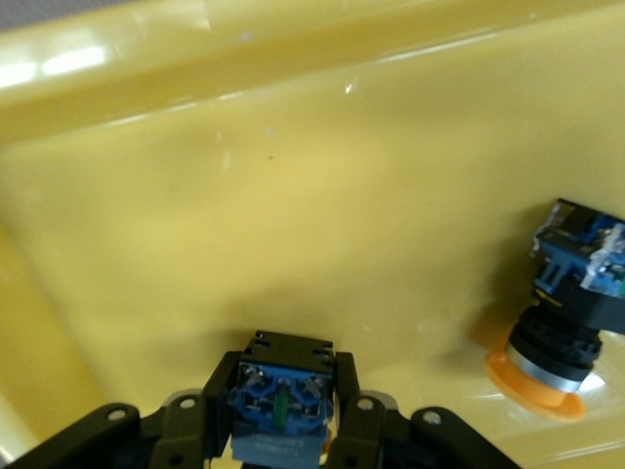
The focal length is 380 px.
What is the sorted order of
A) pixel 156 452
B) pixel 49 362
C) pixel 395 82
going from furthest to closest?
1. pixel 49 362
2. pixel 395 82
3. pixel 156 452

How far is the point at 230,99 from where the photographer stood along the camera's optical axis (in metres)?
0.123

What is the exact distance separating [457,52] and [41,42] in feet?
0.392

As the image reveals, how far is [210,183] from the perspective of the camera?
5.25 inches

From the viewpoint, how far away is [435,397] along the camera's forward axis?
0.593 feet

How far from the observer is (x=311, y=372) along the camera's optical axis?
131 mm

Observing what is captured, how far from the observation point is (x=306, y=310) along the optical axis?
0.156m

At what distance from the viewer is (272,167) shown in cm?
13.3

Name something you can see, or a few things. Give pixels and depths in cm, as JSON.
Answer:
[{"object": "orange-capped button", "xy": [562, 342], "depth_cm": 14.0}]

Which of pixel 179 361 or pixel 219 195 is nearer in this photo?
pixel 219 195

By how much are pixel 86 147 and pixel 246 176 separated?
0.054 metres

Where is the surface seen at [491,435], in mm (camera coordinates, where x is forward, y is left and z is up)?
(195, -92, -104)

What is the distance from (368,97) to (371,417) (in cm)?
10.1

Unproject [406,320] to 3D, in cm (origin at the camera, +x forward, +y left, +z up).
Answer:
(16.2, -3.9, -3.6)

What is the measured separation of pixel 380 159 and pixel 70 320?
13.6 centimetres

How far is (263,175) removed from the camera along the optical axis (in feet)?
0.439

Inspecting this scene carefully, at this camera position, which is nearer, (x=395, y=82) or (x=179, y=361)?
(x=395, y=82)

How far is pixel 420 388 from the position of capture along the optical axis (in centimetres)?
17.8
